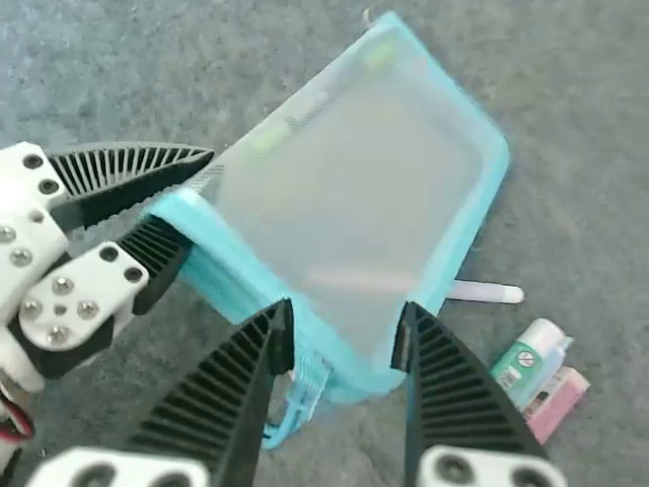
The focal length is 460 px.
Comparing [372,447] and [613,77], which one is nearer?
[372,447]

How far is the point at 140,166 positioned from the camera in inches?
7.01

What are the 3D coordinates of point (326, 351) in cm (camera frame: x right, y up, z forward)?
(-0.3, -4.4, 18.5)

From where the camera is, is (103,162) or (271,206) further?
(271,206)

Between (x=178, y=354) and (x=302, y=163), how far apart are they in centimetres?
13.7

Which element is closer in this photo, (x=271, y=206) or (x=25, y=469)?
(x=271, y=206)

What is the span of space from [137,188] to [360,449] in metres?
0.20

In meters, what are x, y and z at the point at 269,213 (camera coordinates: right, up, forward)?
(-0.029, 0.014, 0.203)

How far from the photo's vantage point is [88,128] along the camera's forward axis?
276 millimetres

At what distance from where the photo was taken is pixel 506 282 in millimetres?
306

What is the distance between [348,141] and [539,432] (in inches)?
8.37

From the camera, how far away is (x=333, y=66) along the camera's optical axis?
26.3cm

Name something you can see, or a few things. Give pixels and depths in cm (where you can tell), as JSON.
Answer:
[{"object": "white pen", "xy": [486, 294], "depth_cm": 30.1}, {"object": "pink eraser", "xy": [560, 396], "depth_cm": 28.8}, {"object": "green-and-white tube", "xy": [530, 356], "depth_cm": 28.8}, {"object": "pouch", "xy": [356, 184], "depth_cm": 23.9}, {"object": "pale stick", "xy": [335, 277]}]

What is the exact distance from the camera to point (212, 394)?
91 millimetres

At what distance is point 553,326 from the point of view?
0.30m

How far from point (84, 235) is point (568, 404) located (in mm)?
312

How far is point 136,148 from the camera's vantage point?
0.590ft

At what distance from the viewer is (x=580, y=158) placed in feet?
1.06
